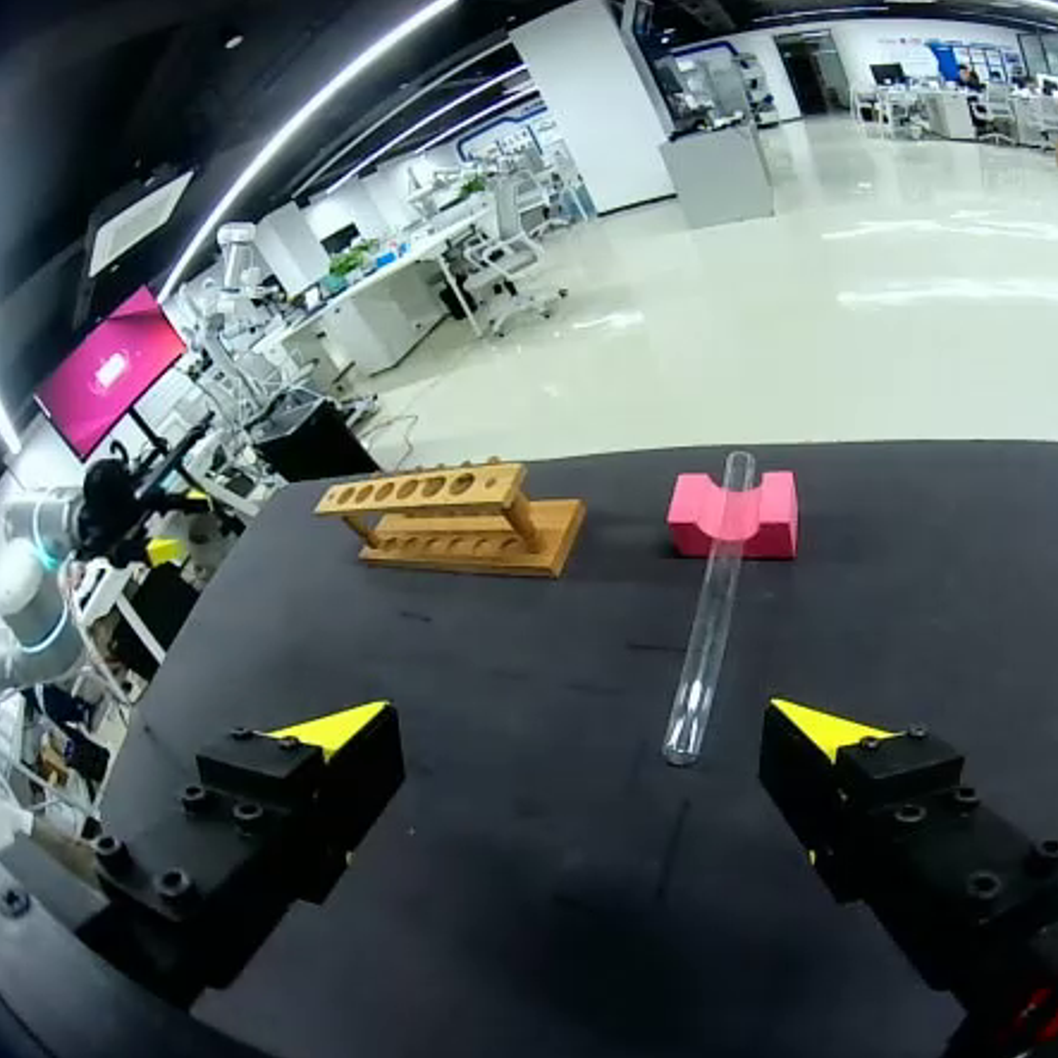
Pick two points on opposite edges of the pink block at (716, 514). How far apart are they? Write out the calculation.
True size ≈ 8.0 cm
Edges: (669, 514), (796, 514)
Size in pixels = 796 - 669 = 127 px
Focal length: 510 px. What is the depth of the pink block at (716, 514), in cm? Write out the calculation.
Depth = focal length · true size / size in pixels = 510 · 8.0 / 127 = 32.1 cm
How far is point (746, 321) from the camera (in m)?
2.138
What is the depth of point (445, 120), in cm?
460.1
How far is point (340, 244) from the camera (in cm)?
501.0
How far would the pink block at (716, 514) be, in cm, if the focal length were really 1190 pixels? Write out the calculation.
Depth = focal length · true size / size in pixels = 1190 · 8.0 / 127 = 75.0 cm
